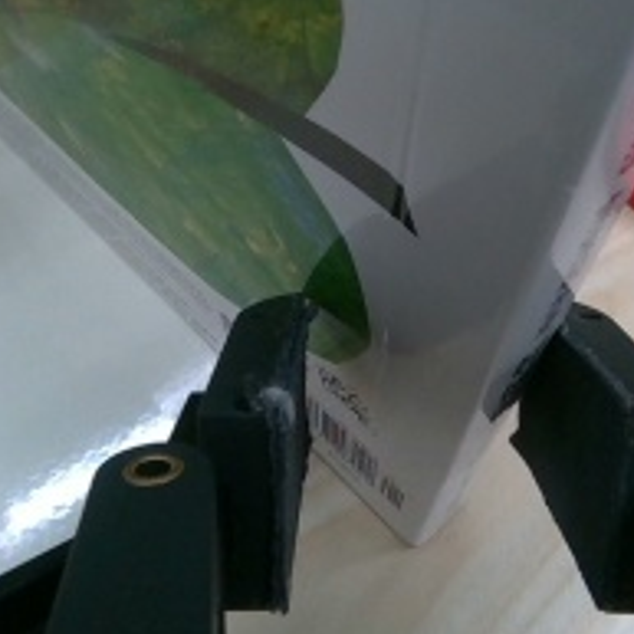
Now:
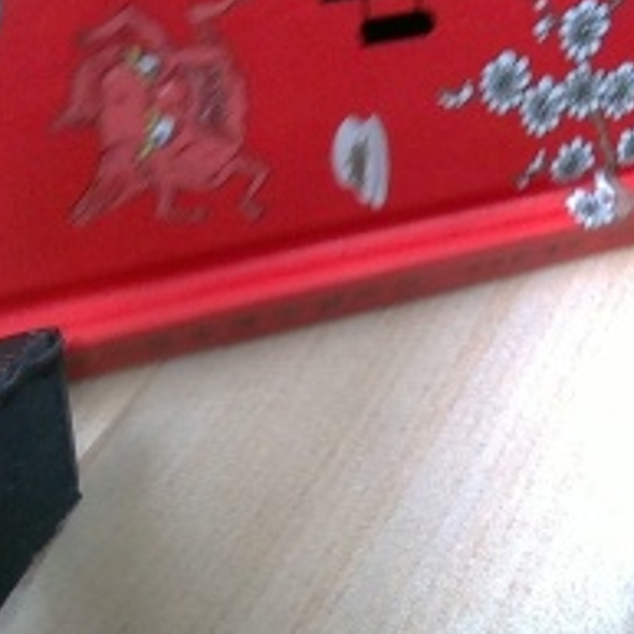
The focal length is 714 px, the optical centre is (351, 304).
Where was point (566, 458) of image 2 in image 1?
out of view
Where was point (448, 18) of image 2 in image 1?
moved
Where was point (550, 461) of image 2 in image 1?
out of view
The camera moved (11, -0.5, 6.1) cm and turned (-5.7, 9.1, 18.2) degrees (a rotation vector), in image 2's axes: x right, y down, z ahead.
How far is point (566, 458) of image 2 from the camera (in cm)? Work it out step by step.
Same point in image 1: out of view, so can't triangulate
Estimated depth ≈ 9.8 cm
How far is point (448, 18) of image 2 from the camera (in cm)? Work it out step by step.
Same point in image 1: it moved, so can't triangulate
Estimated depth ≈ 8.0 cm
